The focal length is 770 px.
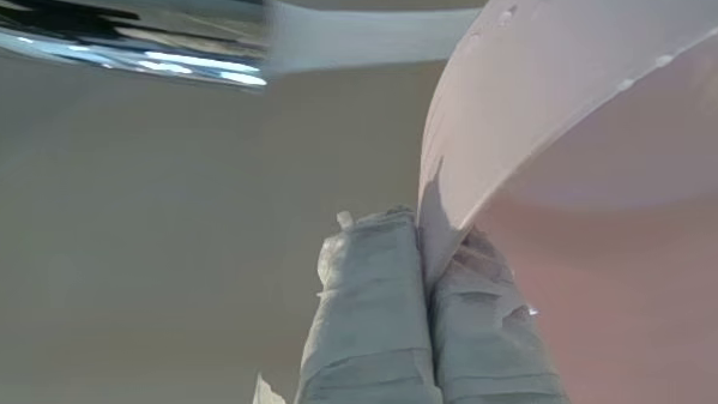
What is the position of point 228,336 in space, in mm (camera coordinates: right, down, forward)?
(-87, 89, 505)

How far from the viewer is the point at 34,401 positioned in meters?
0.477

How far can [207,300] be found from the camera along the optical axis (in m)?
0.500

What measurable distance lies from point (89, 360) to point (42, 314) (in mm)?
42

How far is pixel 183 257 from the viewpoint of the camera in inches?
19.37

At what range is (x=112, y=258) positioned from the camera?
0.480m

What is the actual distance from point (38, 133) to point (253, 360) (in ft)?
0.640

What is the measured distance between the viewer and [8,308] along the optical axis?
1.530 feet

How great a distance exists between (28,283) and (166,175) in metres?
0.109

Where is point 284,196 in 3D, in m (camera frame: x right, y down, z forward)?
(-0.048, -0.003, 0.491)

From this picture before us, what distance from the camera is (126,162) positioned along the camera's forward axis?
1.525ft

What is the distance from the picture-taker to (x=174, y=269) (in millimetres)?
493

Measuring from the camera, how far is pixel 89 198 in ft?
1.531

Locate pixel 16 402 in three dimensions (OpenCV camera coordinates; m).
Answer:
(-0.218, 0.127, 0.473)

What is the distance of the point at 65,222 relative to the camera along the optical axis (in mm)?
467
